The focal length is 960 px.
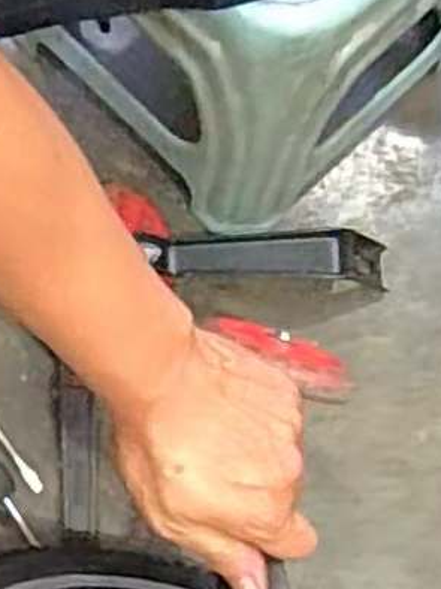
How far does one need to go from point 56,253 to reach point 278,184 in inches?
12.80

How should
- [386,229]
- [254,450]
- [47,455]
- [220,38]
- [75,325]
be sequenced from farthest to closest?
[386,229]
[47,455]
[220,38]
[254,450]
[75,325]

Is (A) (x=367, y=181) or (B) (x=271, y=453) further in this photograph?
(A) (x=367, y=181)

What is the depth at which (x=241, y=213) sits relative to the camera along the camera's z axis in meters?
0.71

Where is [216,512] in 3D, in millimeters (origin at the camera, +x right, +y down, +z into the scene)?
(-2, 103, 462)

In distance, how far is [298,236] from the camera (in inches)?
27.18

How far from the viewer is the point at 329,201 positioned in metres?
0.76

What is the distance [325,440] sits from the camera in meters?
0.72

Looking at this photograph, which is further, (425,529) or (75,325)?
(425,529)

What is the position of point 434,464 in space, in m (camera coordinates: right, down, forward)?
(0.157, 0.125, 0.722)

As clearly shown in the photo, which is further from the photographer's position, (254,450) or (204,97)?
(204,97)

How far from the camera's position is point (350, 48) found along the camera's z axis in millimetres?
576

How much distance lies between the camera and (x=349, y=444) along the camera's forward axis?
2.367 feet

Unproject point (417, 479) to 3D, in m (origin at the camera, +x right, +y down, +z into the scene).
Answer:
(0.144, 0.135, 0.718)

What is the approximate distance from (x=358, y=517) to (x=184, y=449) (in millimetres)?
292

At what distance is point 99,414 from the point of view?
2.258 ft

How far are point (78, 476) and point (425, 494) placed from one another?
0.828 feet

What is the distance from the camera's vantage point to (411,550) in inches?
27.76

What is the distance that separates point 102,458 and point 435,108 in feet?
1.27

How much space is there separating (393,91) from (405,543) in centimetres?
33.1

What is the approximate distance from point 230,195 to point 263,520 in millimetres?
284

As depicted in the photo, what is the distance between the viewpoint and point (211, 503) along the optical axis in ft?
1.50

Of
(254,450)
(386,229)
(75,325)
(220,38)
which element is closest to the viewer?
(75,325)
